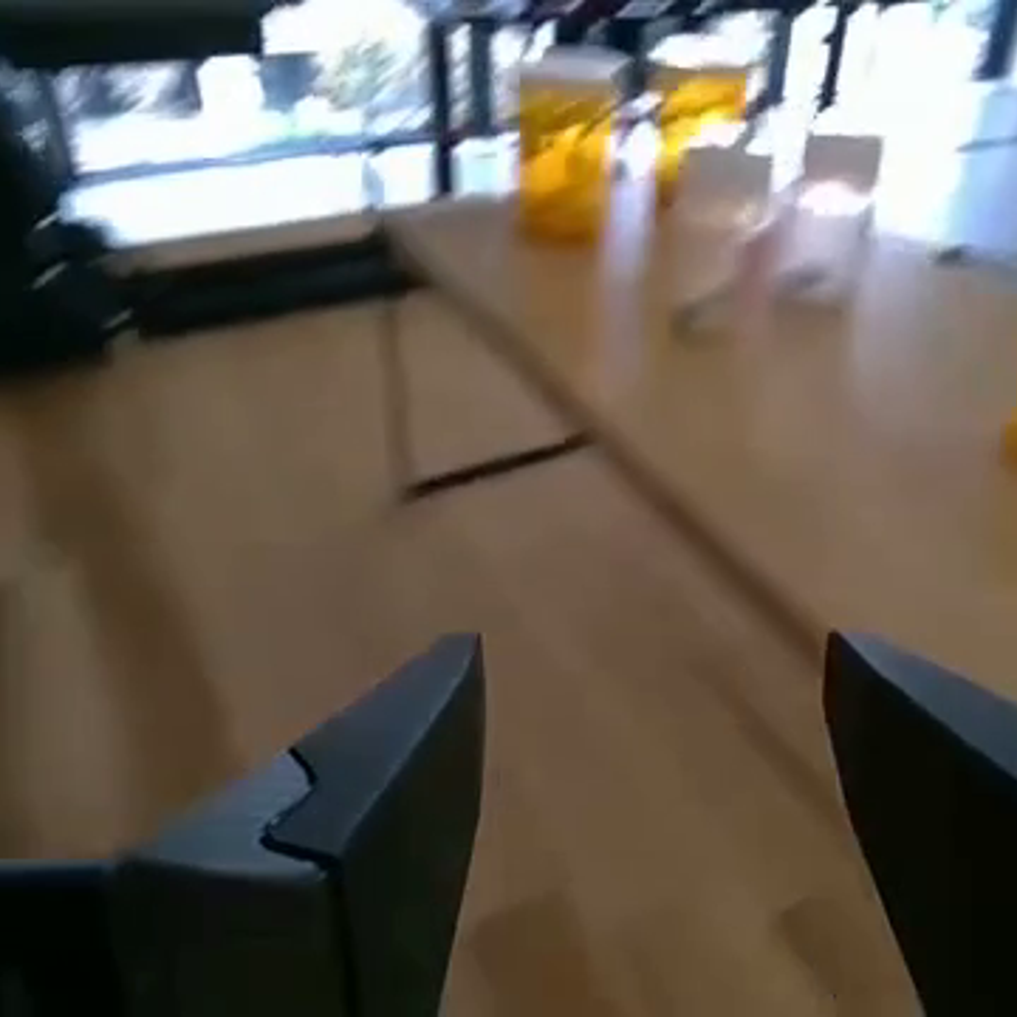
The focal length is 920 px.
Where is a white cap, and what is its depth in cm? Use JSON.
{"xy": [574, 69], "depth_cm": 34.6}
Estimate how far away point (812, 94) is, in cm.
352.4
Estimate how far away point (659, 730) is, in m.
0.361
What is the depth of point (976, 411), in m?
0.276
